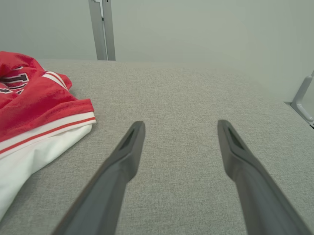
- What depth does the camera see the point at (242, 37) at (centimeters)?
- I'd say 72.4 centimeters.
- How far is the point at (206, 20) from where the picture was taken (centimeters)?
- About 67.5 centimeters.
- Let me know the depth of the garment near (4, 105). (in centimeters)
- 22.1 centimeters from the camera.
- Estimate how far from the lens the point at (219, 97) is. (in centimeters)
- About 35.2 centimeters.
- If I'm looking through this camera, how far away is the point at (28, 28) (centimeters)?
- The point at (28, 28) sits about 65.3 centimeters away.
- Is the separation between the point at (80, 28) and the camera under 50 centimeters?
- nope
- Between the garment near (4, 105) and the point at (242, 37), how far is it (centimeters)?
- That's roughly 80.3 centimeters.
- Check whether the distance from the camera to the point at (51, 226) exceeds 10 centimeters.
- yep
